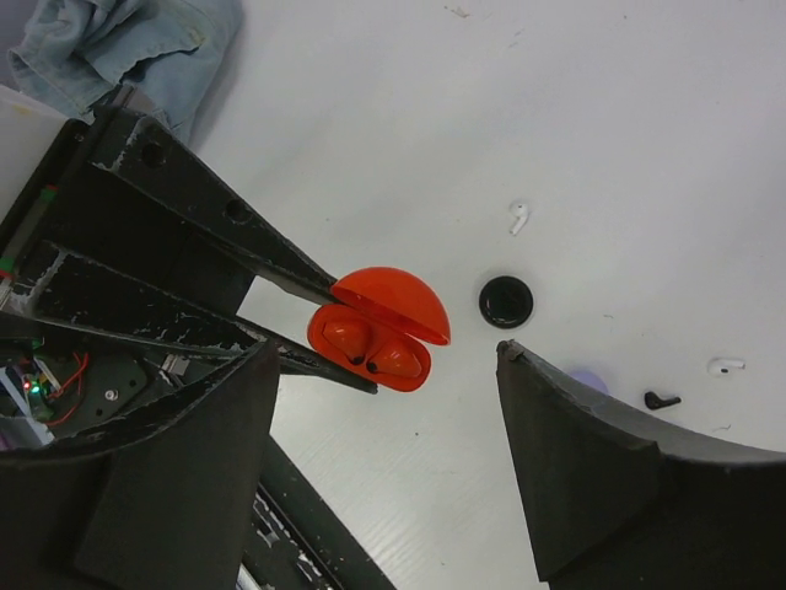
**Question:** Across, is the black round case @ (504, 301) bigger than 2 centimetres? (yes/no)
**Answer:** Yes.

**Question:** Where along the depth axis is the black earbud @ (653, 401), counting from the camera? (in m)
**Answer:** 0.422 metres.

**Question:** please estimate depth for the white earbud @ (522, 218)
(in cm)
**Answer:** 46.4 centimetres.

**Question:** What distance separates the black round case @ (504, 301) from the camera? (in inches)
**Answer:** 17.1 inches.

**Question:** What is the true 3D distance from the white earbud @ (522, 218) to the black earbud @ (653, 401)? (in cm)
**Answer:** 20.4 centimetres.

